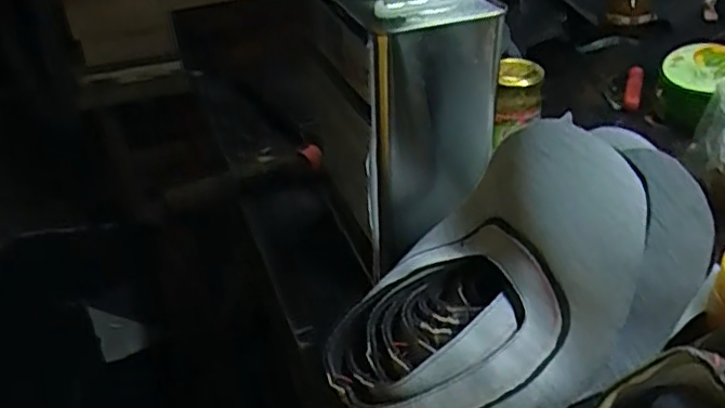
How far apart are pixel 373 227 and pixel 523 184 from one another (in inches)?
5.91

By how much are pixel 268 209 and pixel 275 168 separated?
46 mm

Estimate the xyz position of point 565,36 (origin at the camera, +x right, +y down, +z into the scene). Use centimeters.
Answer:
(26.6, -22.0, 87.9)

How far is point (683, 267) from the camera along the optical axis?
387 millimetres

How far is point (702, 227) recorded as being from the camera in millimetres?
386

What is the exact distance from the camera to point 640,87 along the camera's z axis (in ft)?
2.632

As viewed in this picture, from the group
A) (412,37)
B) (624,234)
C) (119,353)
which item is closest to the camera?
(624,234)

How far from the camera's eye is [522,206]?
414 mm

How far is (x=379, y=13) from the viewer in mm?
473

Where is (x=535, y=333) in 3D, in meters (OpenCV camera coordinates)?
(0.105, 0.079, 0.401)

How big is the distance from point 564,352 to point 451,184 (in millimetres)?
187

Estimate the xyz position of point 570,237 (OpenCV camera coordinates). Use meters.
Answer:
(0.124, 0.020, 0.393)

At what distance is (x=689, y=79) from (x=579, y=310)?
0.460 metres

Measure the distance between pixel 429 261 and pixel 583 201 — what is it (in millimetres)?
114

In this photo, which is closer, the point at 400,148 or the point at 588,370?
the point at 588,370

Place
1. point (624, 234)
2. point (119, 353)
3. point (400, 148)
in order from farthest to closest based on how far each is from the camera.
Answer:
point (119, 353) → point (400, 148) → point (624, 234)

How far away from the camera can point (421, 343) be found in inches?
16.56

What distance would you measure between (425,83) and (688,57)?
423 millimetres

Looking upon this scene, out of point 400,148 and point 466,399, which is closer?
point 466,399

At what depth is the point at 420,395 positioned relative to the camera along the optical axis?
0.393 meters

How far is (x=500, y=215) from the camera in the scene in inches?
17.41

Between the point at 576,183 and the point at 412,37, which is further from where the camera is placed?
the point at 412,37

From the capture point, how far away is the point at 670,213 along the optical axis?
0.387 m
